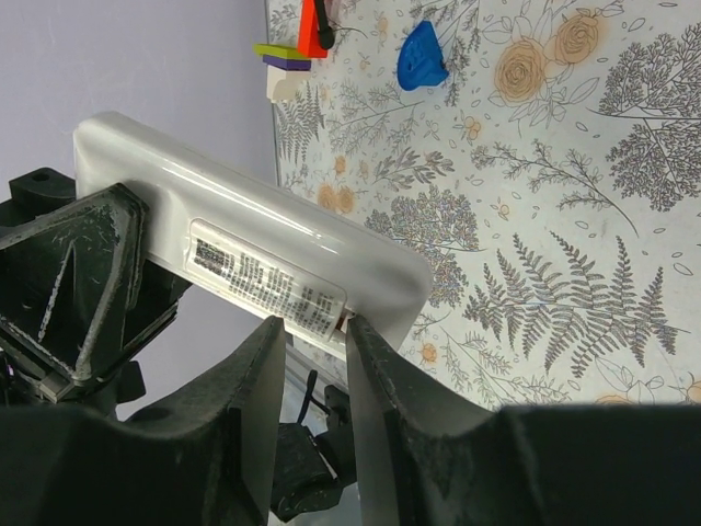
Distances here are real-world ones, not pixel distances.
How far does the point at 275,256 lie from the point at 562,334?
251 mm

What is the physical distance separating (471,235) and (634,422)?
35.7 centimetres

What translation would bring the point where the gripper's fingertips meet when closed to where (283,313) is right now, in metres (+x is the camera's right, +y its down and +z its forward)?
(-0.012, -0.003, 0.010)

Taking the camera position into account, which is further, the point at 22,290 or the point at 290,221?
the point at 22,290

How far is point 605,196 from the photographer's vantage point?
291 mm

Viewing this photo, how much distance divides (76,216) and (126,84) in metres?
0.542

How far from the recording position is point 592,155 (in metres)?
0.293

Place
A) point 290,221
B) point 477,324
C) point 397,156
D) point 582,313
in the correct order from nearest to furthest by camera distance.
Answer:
point 290,221 → point 582,313 → point 477,324 → point 397,156

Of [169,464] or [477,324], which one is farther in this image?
[477,324]

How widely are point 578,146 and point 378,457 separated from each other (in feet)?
0.919

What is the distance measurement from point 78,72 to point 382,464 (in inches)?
26.20

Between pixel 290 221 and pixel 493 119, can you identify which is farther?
pixel 493 119

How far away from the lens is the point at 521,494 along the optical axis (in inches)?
1.26

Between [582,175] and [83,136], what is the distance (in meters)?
0.274

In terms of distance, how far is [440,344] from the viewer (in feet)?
1.427

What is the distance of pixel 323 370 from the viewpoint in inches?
25.22

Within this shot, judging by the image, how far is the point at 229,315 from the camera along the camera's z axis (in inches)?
29.86

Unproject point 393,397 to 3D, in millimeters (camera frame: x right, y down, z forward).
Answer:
(7, 23, 83)

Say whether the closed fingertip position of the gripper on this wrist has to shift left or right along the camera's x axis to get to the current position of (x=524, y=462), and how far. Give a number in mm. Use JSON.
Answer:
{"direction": "right", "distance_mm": 23}

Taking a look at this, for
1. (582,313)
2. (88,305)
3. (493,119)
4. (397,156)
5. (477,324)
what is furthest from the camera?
(397,156)

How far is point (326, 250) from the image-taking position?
14.5 centimetres

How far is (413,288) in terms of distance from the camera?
5.76 inches

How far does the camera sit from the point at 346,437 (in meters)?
0.520

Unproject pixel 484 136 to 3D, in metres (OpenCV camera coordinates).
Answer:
(0.098, -0.093, 0.355)

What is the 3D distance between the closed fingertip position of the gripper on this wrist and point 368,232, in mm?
34

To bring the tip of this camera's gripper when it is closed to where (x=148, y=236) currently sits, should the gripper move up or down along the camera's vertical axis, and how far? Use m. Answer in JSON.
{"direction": "up", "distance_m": 0.029}

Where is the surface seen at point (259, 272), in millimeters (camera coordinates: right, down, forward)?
(-30, 3, 155)
